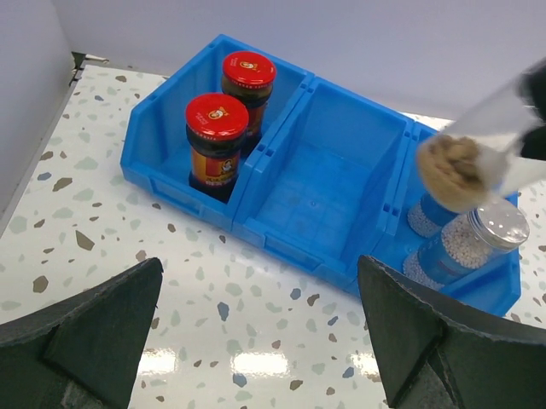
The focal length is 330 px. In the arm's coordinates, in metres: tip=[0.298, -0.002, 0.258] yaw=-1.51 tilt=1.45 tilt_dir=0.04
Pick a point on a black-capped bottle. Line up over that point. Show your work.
Black-capped bottle: pixel (451, 169)
Going straight down, the gripper lands at: (225, 362)
Offset right in the image: about 0.143 m
Offset up in the image: about 0.095 m
Image right, in the arm's axes = (cos(yaw), sin(yaw)) = (cos(-1.51), sin(-1.51)) = (0.061, -0.998)
Image up, in the arm's axes = (-sin(yaw), cos(yaw)) = (0.998, 0.061)
Move = offset right * image right + offset up * image up = 0.143 * (0.061, -0.998) + 0.095 * (0.998, 0.061) = (0.104, -0.137) m
Target = tip + move = (0.298, -0.002) + (0.104, -0.137) = (0.402, -0.139) m
Length of the move = sqrt(0.104^2 + (-0.137)^2) = 0.172 m
Lined up to begin with (within 0.02 m)? 0.172 >= 0.02, so no
